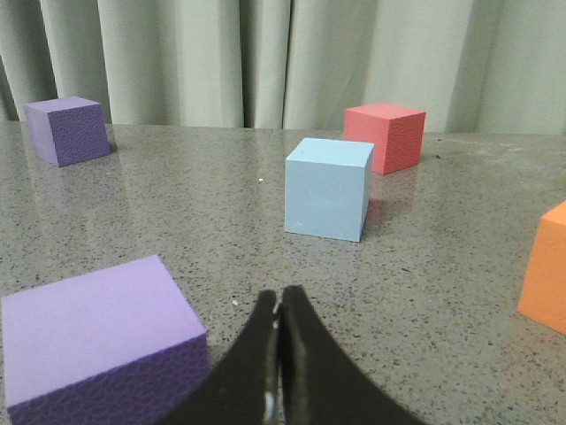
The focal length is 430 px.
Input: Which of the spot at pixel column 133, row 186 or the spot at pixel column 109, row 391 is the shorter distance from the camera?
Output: the spot at pixel column 109, row 391
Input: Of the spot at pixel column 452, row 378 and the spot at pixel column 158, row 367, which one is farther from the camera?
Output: the spot at pixel column 452, row 378
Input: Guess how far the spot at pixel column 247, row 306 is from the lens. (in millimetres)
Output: around 260 millimeters
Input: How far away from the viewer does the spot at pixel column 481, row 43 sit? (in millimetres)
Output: around 571 millimeters
